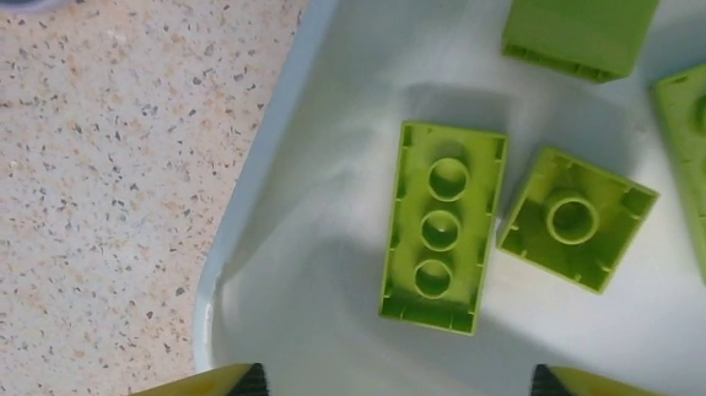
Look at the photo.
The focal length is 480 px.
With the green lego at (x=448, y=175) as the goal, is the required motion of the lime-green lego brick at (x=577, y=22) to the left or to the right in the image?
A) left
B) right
A) left
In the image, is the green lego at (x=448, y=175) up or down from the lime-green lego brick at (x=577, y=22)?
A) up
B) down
B) down
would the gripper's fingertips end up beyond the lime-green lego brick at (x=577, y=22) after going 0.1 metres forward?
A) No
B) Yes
B) Yes
